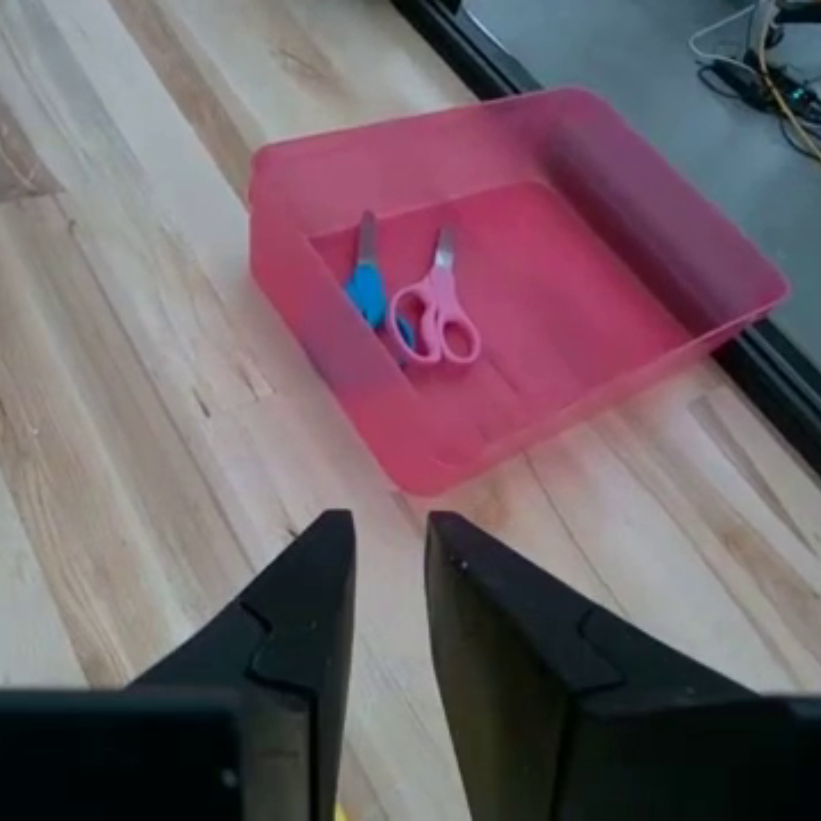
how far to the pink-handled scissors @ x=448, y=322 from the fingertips 32 centimetres
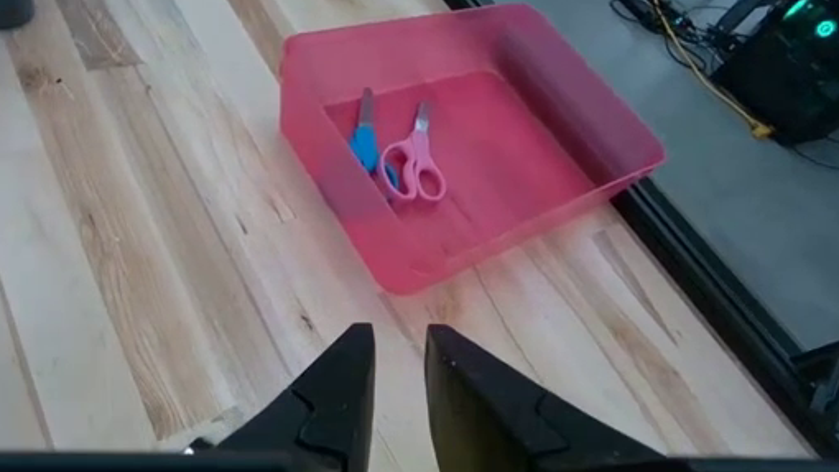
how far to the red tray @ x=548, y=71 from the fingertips 44 centimetres
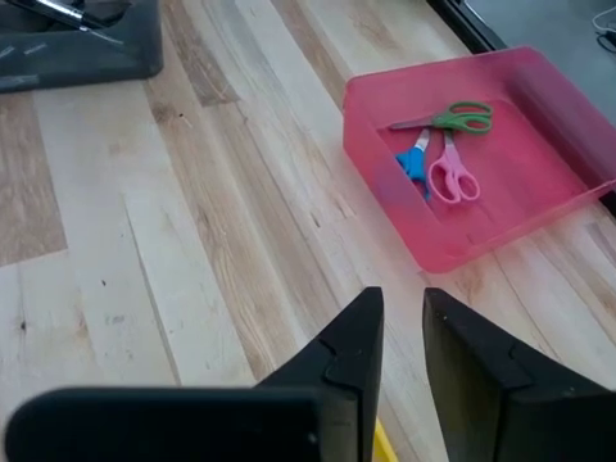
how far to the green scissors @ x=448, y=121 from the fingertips 38 centimetres
